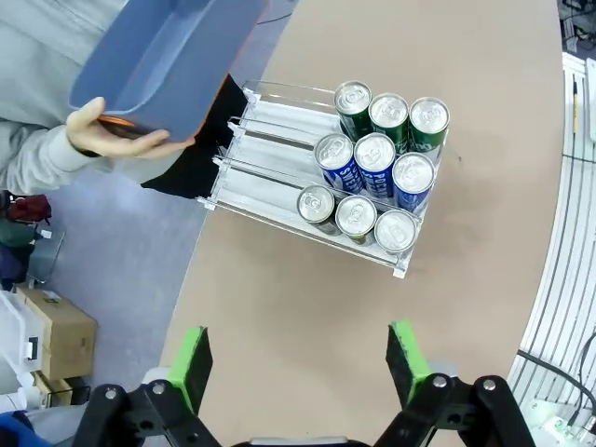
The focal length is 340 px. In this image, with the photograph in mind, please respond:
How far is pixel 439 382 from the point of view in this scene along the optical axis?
9.4 cm

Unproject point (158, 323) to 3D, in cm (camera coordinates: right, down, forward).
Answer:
(-74.5, 51.2, 162.8)

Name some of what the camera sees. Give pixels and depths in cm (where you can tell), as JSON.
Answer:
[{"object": "blue bin", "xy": [167, 65]}, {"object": "dispenser", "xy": [278, 157], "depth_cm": 59.0}]

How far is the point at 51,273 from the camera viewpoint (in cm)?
199.9

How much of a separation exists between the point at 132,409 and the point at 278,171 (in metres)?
0.521

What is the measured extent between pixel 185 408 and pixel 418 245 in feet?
1.536

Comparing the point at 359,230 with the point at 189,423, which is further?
the point at 359,230

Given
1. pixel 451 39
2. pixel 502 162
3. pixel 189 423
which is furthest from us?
pixel 451 39

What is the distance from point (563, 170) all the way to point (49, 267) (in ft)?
9.376

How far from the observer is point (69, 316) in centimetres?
163.0

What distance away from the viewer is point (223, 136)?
2.312 feet

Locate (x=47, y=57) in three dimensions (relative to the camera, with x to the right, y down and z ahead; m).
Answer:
(-0.369, -0.249, 0.344)

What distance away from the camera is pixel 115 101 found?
424 millimetres

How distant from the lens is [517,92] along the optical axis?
0.482 meters

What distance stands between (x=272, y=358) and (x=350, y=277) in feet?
0.632

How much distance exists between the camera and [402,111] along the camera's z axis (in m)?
0.399

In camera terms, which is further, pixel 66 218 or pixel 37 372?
pixel 66 218

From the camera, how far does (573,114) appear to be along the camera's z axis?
1.808 ft
